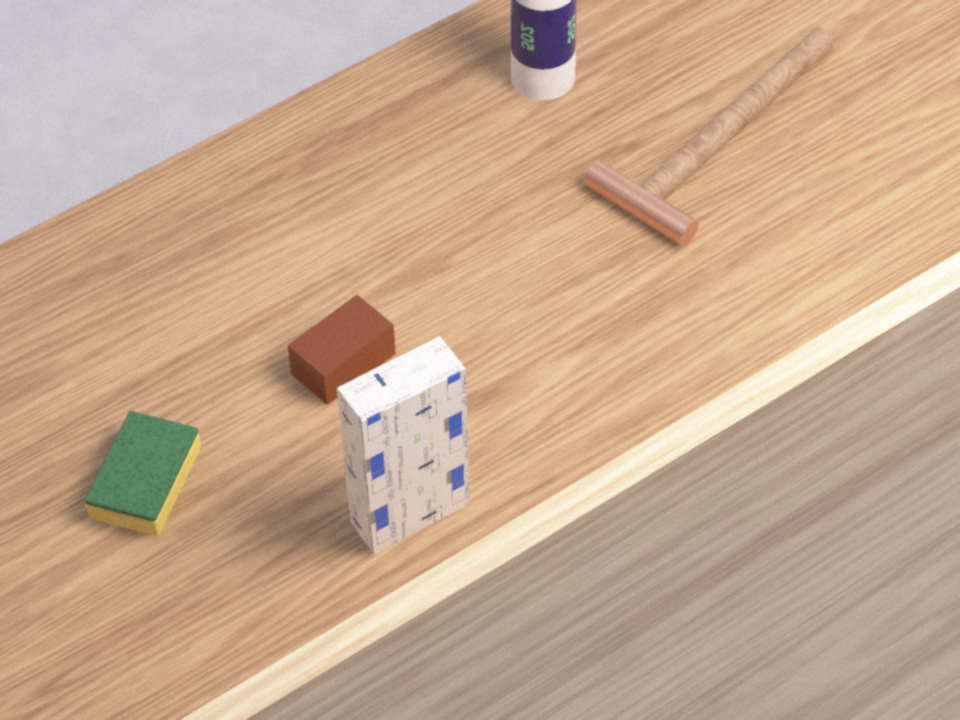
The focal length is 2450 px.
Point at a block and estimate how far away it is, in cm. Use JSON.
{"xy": [341, 348], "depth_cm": 205.0}
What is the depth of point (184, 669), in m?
1.909
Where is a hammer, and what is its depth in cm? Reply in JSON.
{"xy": [703, 146], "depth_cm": 220.6}
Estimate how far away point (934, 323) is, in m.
1.479
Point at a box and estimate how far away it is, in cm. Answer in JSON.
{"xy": [405, 444], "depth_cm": 188.4}
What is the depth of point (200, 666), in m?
1.911
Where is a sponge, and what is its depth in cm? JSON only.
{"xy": [143, 473], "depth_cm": 199.1}
